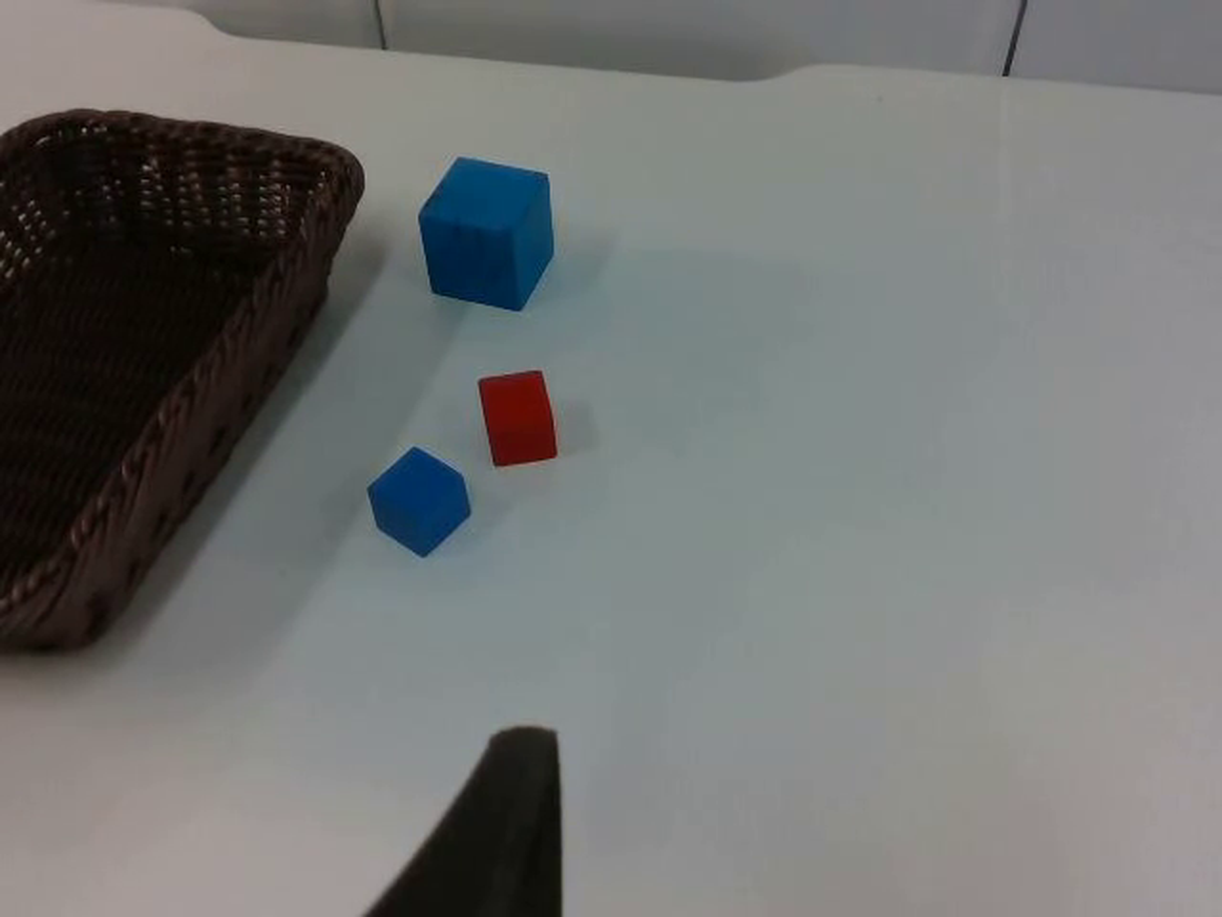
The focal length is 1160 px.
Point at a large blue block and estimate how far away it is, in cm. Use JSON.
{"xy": [489, 234], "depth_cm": 55.9}
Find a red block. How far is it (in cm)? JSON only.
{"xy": [516, 415], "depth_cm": 50.5}
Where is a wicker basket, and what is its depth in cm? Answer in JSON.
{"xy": [132, 346], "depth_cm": 57.6}
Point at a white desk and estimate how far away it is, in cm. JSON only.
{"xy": [919, 384], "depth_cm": 54.7}
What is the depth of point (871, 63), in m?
0.743
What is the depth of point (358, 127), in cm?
71.2
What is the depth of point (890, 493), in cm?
50.4
